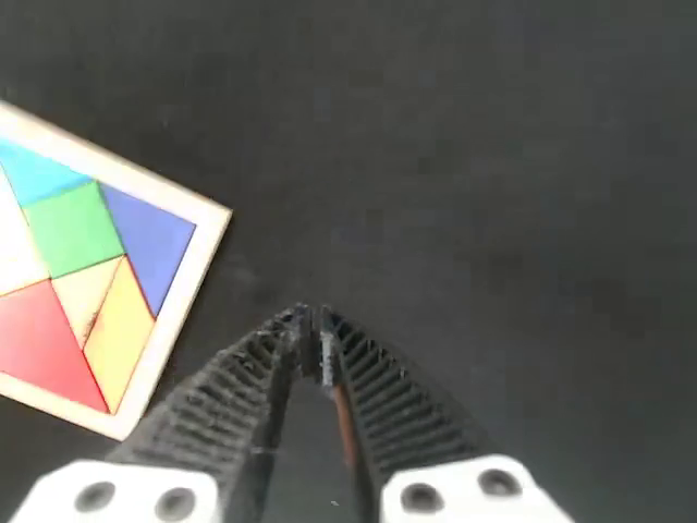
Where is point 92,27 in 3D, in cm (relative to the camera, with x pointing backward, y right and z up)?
(-19.9, -10.8, 9.5)

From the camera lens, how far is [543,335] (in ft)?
0.79

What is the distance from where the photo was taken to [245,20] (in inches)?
8.00

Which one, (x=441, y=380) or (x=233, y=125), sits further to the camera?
(x=441, y=380)

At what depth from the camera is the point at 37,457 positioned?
0.23m

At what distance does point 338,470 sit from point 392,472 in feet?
0.58

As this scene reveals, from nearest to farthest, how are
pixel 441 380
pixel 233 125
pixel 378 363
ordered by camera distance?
pixel 378 363, pixel 233 125, pixel 441 380

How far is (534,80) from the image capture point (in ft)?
0.71

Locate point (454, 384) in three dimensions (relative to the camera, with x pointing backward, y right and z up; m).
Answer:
(-0.242, 0.046, -0.060)

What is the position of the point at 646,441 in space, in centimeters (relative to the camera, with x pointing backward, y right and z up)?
(-25.7, 14.9, -9.4)

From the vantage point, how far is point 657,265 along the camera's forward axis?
0.24 meters

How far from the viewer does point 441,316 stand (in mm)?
236

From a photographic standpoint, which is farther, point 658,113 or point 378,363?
point 658,113

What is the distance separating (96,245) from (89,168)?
0.03 m

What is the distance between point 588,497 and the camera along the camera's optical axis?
0.26 m

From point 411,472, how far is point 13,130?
0.21m

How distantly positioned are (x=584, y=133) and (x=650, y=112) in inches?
1.28

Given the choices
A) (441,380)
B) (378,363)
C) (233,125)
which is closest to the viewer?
(378,363)

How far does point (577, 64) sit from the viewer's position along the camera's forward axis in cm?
21.8

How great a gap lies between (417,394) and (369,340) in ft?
0.07

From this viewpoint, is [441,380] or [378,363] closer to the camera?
[378,363]

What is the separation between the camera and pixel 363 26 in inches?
8.16

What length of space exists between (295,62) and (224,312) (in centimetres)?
11.4
